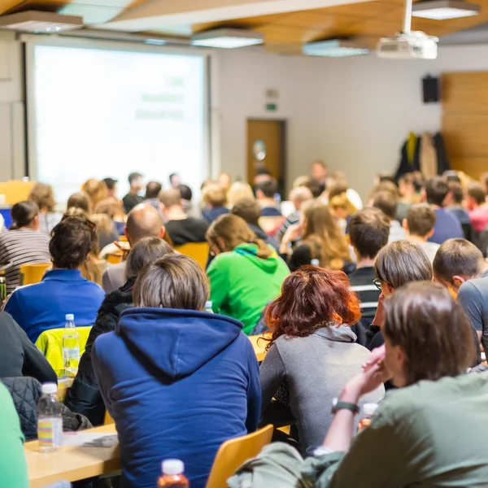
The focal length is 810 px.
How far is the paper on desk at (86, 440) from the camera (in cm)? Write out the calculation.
Endpoints: (62, 438), (118, 440)
Real size ≈ 18.5 cm
Size in pixels = √((118 - 62)² + (440 - 438)²) = 56 px
Distance = focal length · real size / size in pixels = 810 · 18.5 / 56 = 267.6 cm
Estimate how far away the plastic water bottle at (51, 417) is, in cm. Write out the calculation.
Endpoints: (49, 382), (49, 451)
Real size ≈ 21.5 cm
Size in pixels = 451 - 382 = 69 px
Distance = focal length · real size / size in pixels = 810 · 21.5 / 69 = 252.4 cm
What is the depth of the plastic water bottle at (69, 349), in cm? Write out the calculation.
Endpoints: (71, 313), (71, 377)
Real size ≈ 28.9 cm
Size in pixels = 377 - 313 = 64 px
Distance = focal length · real size / size in pixels = 810 · 28.9 / 64 = 365.8 cm
